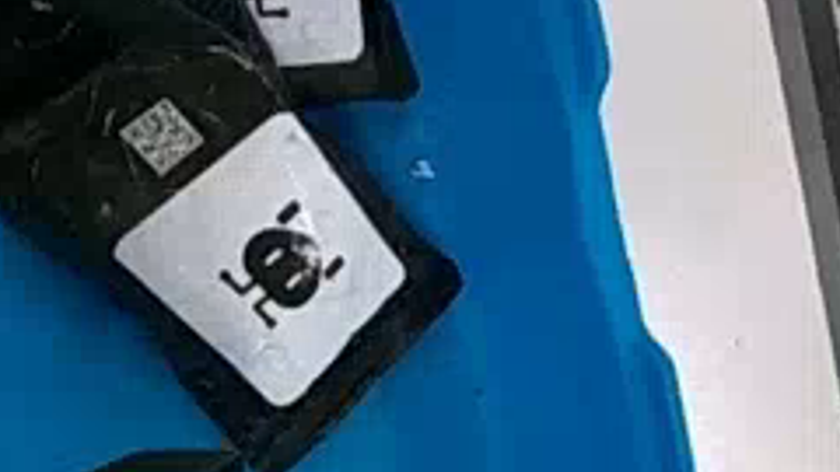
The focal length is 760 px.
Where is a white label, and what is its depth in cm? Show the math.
Location: (166, 138)
Edge pixels: (140, 116), (185, 160)
Apparent size = √((185 − 140)² + (160 − 116)²) = 63 px
True size ≈ 1.4 cm
Distance = focal length × true size / apparent size = 760 × 1.4 / 63 = 16.9 cm
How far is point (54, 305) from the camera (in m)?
0.21
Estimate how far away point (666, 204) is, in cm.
33.4
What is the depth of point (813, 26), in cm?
162.2
